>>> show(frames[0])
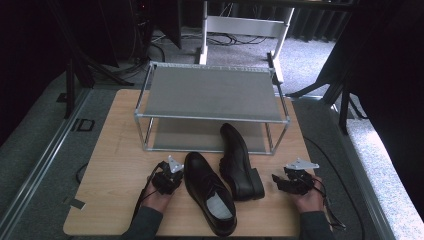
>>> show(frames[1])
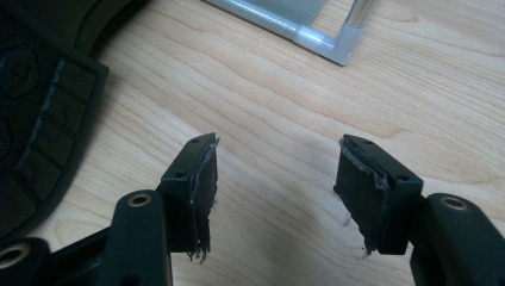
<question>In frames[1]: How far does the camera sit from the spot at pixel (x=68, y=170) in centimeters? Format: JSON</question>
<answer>{"estimate_cm": 12}</answer>
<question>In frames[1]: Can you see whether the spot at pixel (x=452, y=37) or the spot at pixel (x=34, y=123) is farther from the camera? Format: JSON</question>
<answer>{"estimate": "spot at pixel (x=452, y=37)"}</answer>
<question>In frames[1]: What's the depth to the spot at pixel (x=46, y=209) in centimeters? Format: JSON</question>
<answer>{"estimate_cm": 11}</answer>
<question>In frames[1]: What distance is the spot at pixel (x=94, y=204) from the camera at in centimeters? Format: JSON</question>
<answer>{"estimate_cm": 12}</answer>
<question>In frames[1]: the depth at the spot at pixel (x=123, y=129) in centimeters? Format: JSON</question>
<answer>{"estimate_cm": 13}</answer>
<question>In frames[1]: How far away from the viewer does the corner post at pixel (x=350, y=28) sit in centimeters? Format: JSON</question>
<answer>{"estimate_cm": 14}</answer>
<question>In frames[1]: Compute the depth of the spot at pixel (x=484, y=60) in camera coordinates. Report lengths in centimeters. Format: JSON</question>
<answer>{"estimate_cm": 17}</answer>
